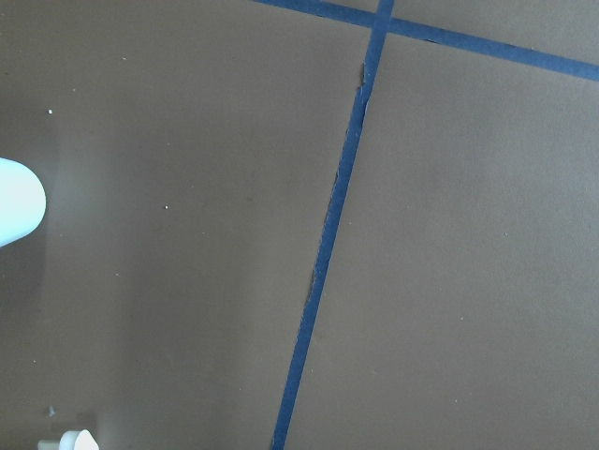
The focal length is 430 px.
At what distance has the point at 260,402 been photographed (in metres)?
0.328

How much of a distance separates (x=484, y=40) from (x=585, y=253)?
0.167 metres

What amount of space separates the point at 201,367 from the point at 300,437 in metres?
0.093

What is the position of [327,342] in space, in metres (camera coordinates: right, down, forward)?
(0.020, 0.088, 0.322)

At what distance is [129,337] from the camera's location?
0.325 m

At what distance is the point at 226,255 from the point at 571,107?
26.3 centimetres

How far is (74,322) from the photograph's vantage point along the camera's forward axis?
1.065 feet

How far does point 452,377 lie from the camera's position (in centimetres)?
32.3

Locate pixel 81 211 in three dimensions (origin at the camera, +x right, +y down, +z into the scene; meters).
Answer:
(-0.159, -0.009, 0.315)

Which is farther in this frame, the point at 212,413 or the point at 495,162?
the point at 212,413

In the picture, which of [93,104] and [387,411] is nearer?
[93,104]

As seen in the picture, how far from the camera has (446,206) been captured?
1.010 ft

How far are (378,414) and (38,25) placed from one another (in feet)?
1.223

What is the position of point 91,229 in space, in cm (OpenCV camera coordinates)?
(-15.3, 0.4, 31.6)

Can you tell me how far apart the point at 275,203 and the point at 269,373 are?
12.8 centimetres

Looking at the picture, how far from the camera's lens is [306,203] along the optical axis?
12.21 inches

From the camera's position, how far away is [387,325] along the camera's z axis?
31.9cm

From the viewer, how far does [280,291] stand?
1.044 ft

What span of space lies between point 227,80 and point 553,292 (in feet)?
0.913

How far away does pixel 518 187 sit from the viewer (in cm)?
30.5
